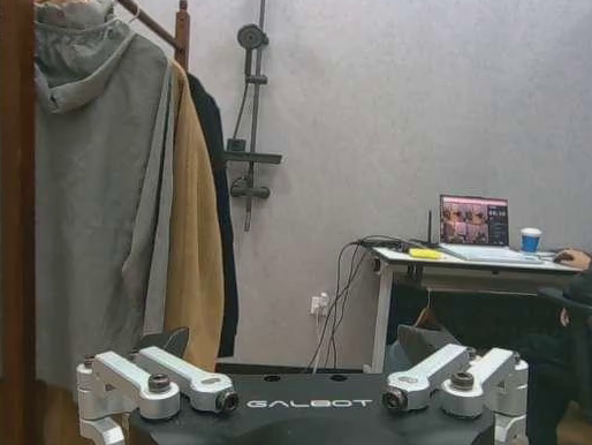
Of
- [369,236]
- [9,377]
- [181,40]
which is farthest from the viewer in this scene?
[369,236]

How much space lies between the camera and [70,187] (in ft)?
2.47

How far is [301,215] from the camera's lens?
2.27 metres

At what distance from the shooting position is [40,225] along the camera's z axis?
0.79m

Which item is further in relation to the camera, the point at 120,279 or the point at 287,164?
the point at 287,164

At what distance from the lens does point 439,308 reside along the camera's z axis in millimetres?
1884

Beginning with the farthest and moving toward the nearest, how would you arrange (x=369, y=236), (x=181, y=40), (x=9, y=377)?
(x=369, y=236) > (x=181, y=40) > (x=9, y=377)

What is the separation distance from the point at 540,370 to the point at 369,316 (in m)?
0.86

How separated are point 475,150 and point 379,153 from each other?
0.49 meters

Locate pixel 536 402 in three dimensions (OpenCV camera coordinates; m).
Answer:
(0.849, 0.639, 1.626)

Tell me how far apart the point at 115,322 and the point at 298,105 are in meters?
1.66

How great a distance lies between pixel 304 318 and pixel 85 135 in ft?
5.75

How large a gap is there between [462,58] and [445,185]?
623 millimetres

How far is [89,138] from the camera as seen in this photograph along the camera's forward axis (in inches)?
29.22

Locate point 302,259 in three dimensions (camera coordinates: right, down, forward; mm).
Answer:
(30, 190, 2295)

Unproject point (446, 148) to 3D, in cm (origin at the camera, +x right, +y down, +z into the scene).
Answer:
(74.9, -37.1, 231.0)

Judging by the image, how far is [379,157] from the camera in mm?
2282

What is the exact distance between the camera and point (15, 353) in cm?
71.1

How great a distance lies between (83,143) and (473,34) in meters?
2.11

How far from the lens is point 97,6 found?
713mm

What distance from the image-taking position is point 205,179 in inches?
34.02

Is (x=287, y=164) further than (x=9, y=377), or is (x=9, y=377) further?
(x=287, y=164)
